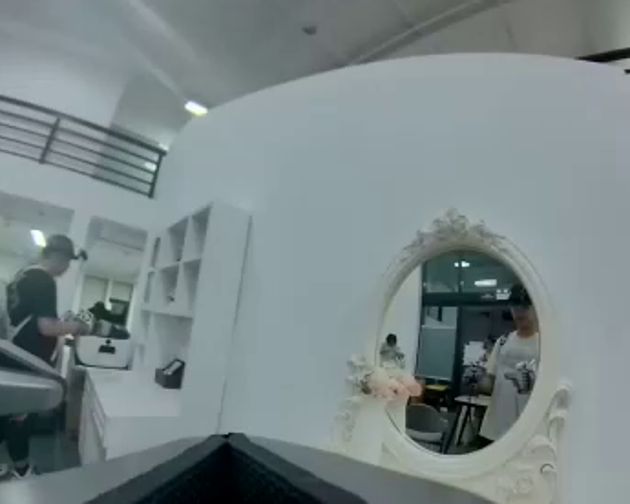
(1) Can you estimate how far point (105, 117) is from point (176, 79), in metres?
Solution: Approx. 1.22 m
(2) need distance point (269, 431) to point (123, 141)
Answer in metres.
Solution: Approx. 4.08 m
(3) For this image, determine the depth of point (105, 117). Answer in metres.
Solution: Approx. 3.04 m
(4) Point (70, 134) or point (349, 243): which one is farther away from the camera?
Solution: Point (70, 134)
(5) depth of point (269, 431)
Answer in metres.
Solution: Approx. 0.99 m
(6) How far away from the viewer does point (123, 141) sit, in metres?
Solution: Approx. 3.21 m
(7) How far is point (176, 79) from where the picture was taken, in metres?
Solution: Approx. 3.57 m
